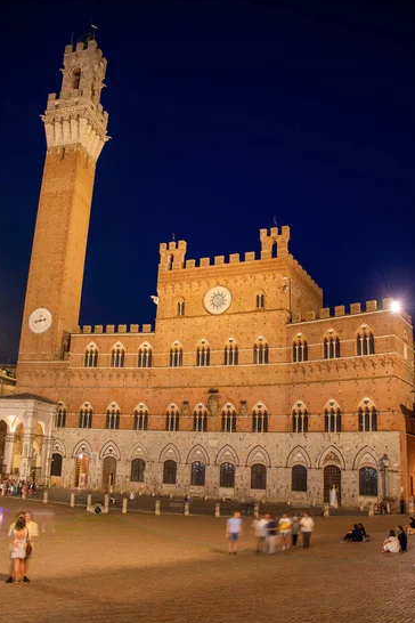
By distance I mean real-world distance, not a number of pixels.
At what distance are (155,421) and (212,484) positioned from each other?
655 cm

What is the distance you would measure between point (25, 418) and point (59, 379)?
5.09 metres

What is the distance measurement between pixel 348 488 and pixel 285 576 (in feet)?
76.4

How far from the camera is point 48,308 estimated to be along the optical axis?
47.9 m

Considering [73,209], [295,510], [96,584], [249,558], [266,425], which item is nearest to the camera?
[96,584]

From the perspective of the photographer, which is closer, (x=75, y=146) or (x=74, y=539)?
(x=74, y=539)

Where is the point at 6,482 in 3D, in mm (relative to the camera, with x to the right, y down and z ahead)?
(-13071, 11073, 36798)

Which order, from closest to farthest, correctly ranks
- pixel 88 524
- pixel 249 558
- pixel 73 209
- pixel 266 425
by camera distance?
pixel 249 558 < pixel 88 524 < pixel 266 425 < pixel 73 209

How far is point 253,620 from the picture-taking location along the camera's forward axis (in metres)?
9.71

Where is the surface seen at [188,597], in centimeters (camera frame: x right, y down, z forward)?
(-38, 578, 1150)

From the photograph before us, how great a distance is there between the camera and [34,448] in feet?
147

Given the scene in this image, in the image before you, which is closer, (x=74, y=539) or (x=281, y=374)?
(x=74, y=539)

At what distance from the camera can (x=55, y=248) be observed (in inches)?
1927

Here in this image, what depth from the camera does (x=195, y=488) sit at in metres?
41.0

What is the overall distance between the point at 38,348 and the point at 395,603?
40.8 meters

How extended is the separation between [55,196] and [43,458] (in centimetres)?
2262

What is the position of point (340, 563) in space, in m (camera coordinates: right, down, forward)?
(3.79, 7.17, 16.26)

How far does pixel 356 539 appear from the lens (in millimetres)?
20618

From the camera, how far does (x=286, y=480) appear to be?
125ft

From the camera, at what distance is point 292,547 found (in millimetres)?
19327

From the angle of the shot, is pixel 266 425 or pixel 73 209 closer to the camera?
pixel 266 425

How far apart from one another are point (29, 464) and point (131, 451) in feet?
24.9

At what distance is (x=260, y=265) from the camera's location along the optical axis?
4288cm
